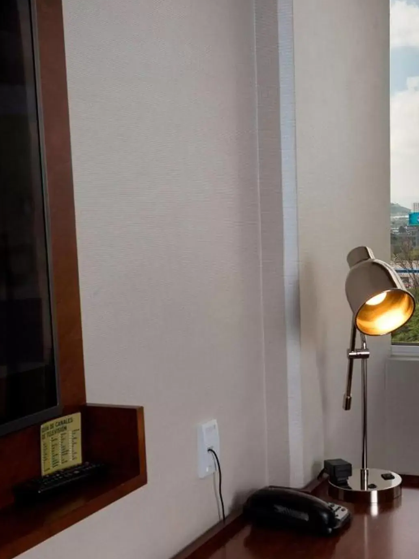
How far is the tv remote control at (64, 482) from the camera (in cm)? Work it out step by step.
Opposite edges: (14, 497), (104, 467)
Real size across the line of sight ≈ 13.0 cm
Size in the image = √((104 - 14)² + (497 - 467)²) = 95 px
Focal length ≈ 830 px
Depth = focal length · real size / size in the image = 830 · 13.0 / 95 = 113.6 cm
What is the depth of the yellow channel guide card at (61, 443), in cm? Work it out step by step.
Opposite edges: (79, 412), (42, 475)
Real size across the line of sight ≈ 10.8 cm
Size in the image = √((79 - 42)² + (475 - 412)²) = 73 px
Depth = focal length · real size / size in the image = 830 · 10.8 / 73 = 122.8 cm
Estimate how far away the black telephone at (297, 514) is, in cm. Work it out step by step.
Opposite edges: (244, 502), (350, 519)
Real size across the line of sight ≈ 24.1 cm
Size in the image = √((350 - 244)² + (519 - 502)²) = 107 px
Depth = focal length · real size / size in the image = 830 · 24.1 / 107 = 186.9 cm
